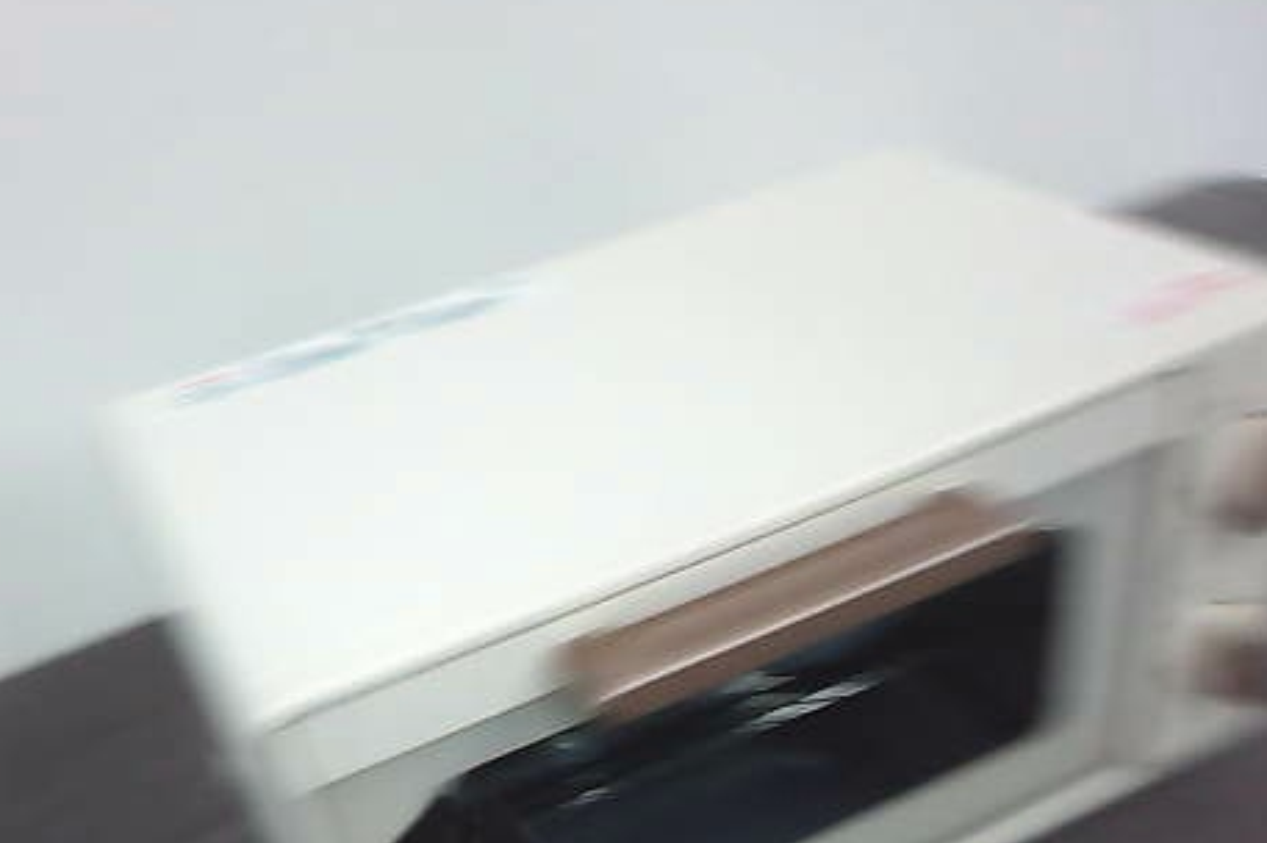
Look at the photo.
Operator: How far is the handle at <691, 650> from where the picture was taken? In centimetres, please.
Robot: Around 32.0 cm.
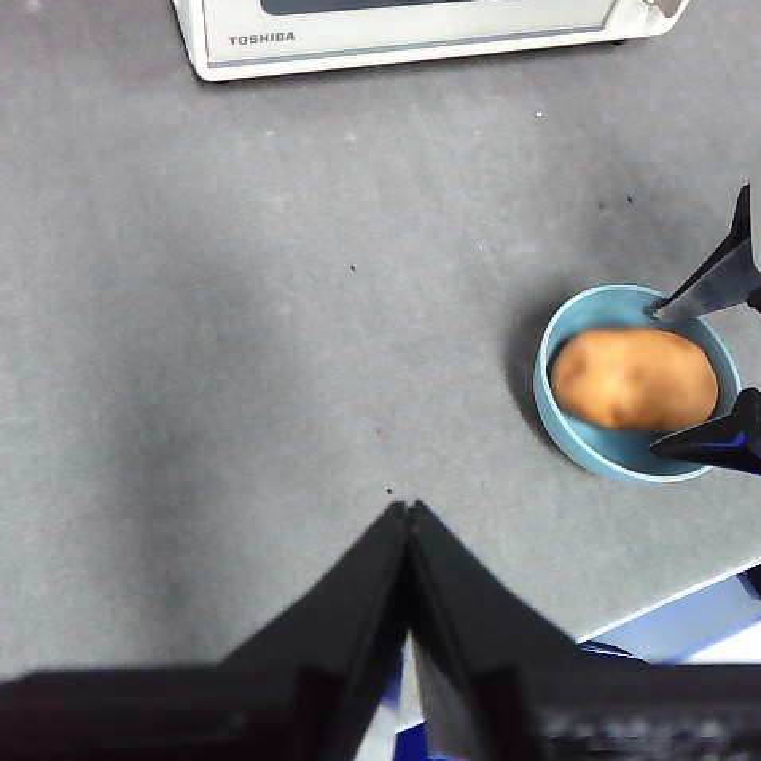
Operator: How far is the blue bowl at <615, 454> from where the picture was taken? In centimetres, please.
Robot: Around 42.7 cm.
